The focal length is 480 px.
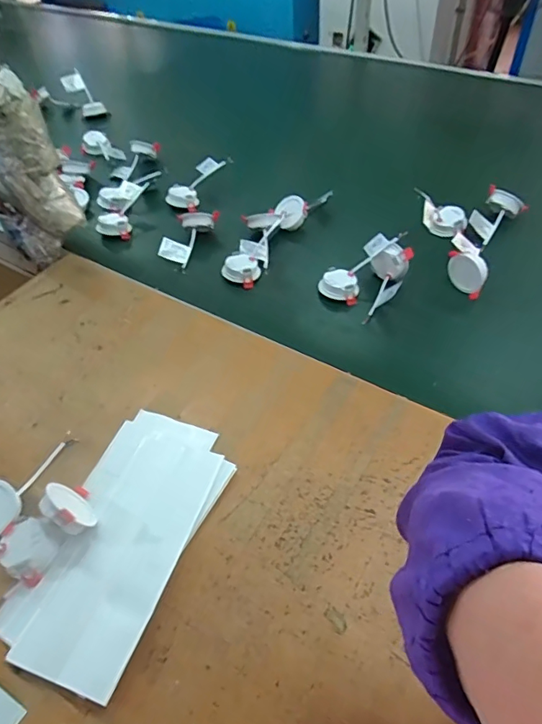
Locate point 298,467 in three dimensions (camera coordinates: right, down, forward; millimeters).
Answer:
(36, 141, 629)

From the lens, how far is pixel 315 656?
0.48 metres

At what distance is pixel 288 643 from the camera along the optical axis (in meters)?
0.49

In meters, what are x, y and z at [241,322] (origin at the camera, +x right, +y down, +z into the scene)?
(-0.055, -0.071, 0.904)

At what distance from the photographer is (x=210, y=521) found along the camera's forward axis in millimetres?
582

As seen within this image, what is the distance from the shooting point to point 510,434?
10.15 inches

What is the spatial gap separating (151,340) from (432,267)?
0.51 meters

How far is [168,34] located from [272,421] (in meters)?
2.42

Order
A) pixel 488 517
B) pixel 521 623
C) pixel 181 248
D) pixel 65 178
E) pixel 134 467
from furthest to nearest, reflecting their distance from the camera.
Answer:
pixel 65 178
pixel 181 248
pixel 134 467
pixel 488 517
pixel 521 623

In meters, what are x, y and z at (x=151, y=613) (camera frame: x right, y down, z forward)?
(-0.131, 0.276, 0.509)

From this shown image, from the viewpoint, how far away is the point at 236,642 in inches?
19.37

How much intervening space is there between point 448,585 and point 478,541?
0.02 m

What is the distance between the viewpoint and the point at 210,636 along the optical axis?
19.58 inches

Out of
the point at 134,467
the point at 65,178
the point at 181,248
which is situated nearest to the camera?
the point at 134,467

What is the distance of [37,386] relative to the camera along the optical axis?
0.76 metres

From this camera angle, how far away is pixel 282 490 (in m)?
0.61

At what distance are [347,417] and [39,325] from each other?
0.56 metres

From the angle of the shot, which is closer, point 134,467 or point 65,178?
point 134,467

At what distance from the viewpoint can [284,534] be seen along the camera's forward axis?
56.9 cm

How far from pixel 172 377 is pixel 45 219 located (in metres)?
0.44

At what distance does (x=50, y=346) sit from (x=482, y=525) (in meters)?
0.80

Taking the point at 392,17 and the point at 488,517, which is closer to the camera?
the point at 488,517

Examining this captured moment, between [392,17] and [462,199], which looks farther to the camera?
[392,17]
